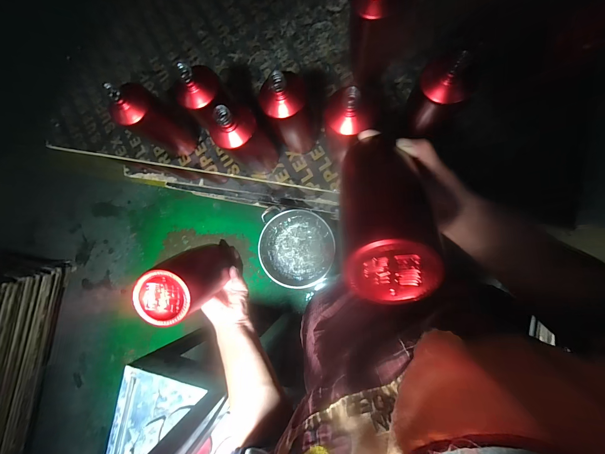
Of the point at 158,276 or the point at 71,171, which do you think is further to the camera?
the point at 71,171

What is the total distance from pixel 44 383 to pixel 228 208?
1.357 metres

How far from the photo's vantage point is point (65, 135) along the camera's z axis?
69.1 cm

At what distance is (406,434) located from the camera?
0.501 feet

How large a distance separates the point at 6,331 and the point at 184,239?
87.8cm

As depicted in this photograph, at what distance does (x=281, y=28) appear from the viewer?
0.621 m

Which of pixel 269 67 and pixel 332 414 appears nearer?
pixel 332 414

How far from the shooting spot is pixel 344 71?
1.934 feet

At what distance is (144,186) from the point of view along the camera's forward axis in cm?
152.1

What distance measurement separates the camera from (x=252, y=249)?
4.692 ft

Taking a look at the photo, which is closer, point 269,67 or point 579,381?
point 579,381

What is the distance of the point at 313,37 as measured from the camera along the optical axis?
60.9cm

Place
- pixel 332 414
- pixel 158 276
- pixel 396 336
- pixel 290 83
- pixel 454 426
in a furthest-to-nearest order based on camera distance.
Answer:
pixel 290 83 → pixel 158 276 → pixel 396 336 → pixel 332 414 → pixel 454 426

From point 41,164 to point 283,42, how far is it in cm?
152.2

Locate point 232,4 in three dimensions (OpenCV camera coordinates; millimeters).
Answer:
(-169, -536, 644)

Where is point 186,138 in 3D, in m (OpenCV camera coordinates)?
(-0.266, -0.203, 0.615)

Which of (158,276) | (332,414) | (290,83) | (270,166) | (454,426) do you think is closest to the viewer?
(454,426)

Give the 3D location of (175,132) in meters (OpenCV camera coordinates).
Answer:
(-0.283, -0.211, 0.596)

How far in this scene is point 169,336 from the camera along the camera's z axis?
1.500 meters

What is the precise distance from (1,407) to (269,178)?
1.789 metres

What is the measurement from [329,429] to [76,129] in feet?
2.841

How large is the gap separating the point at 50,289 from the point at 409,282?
1.902 meters

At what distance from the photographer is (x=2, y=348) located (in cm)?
125.4
